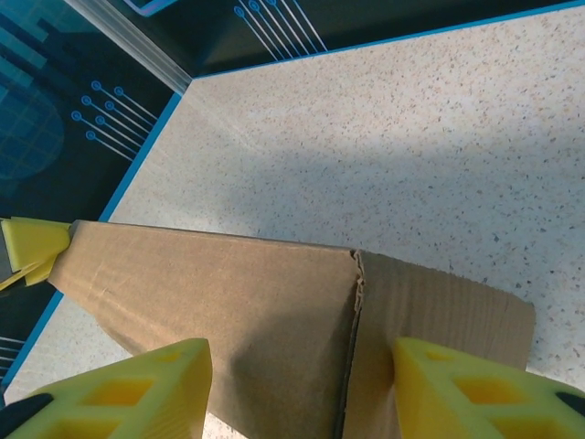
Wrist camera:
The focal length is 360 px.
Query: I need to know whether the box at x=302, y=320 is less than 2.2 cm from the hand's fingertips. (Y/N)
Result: Y
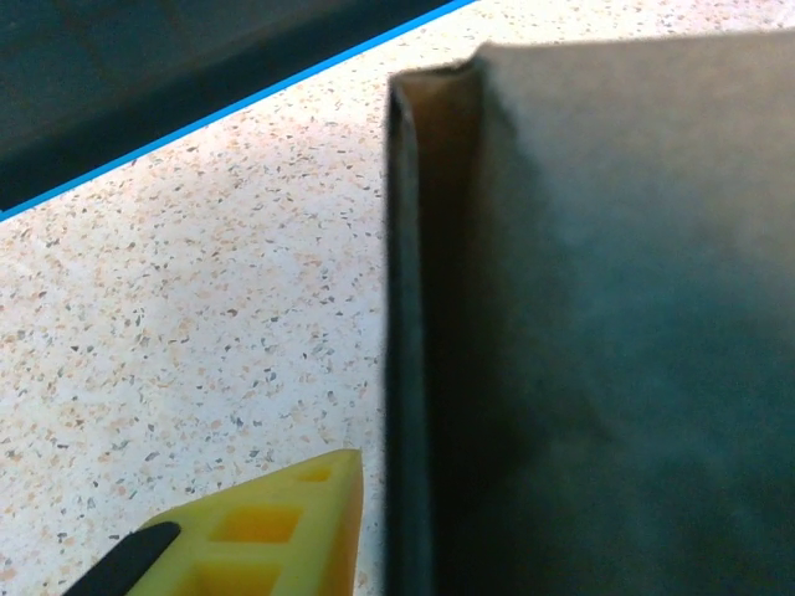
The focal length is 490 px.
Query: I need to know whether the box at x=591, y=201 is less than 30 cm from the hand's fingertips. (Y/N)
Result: Y
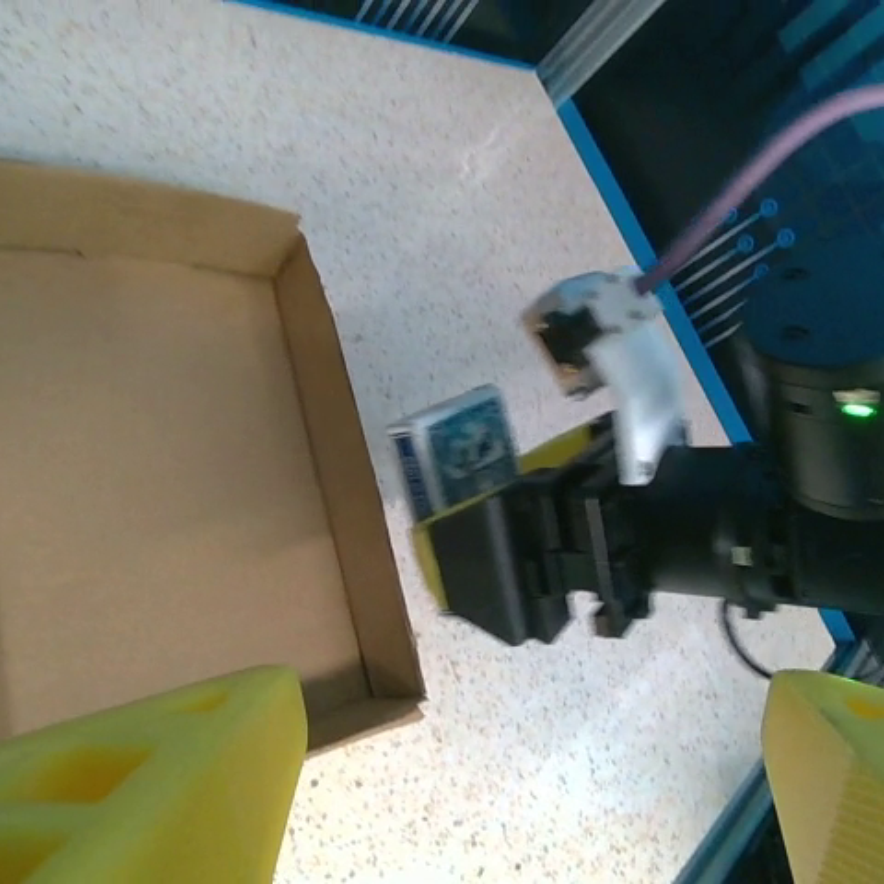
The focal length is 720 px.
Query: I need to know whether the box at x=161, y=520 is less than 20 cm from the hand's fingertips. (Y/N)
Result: N
